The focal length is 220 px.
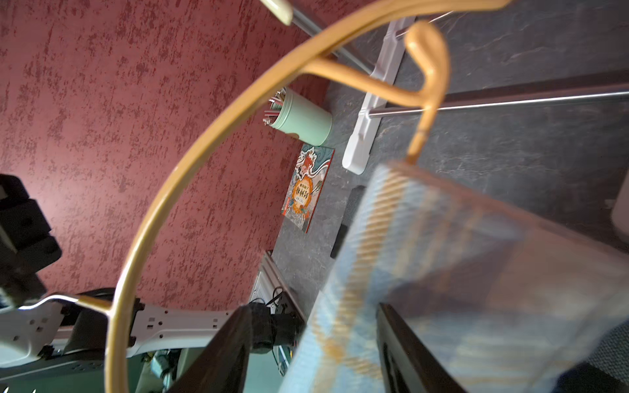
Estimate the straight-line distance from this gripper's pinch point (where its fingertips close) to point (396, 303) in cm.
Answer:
3.9

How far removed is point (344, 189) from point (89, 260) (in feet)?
2.282

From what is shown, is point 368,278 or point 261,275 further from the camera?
point 261,275

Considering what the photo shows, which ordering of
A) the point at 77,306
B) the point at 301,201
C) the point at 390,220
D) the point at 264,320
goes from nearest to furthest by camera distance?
the point at 390,220 → the point at 77,306 → the point at 264,320 → the point at 301,201

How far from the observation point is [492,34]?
0.331 m

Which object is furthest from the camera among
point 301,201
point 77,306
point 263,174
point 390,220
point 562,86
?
point 263,174

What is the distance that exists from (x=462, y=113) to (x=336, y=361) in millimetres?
375

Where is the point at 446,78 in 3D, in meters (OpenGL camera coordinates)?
(0.056, 0.044, -0.090)

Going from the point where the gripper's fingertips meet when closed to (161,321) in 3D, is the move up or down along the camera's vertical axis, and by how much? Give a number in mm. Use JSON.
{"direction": "down", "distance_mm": 146}

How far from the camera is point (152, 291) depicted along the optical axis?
67.6 centimetres

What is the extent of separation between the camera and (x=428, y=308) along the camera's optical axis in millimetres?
101

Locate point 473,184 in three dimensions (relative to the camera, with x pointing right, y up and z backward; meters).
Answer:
(0.226, 0.011, -0.304)

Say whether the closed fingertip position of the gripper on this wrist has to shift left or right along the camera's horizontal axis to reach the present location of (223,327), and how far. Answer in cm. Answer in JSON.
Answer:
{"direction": "left", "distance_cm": 3.2}

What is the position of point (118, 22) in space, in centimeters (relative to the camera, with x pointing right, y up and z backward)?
(-44.6, 36.8, -51.1)

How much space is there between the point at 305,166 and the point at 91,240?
606 mm

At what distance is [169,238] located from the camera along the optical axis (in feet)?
2.178

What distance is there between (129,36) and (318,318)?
727mm

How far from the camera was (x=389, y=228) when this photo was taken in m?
0.096

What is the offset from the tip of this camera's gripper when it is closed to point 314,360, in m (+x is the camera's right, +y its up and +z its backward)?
(0.001, -0.027, -0.014)

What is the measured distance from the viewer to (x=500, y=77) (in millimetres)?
309

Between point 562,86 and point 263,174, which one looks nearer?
point 562,86

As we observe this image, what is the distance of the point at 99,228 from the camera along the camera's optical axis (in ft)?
1.902

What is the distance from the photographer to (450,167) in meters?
0.335

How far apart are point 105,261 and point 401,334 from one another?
80.5cm

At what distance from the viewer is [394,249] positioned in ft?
0.317

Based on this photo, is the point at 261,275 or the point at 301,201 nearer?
the point at 301,201

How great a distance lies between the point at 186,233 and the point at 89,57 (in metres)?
0.462
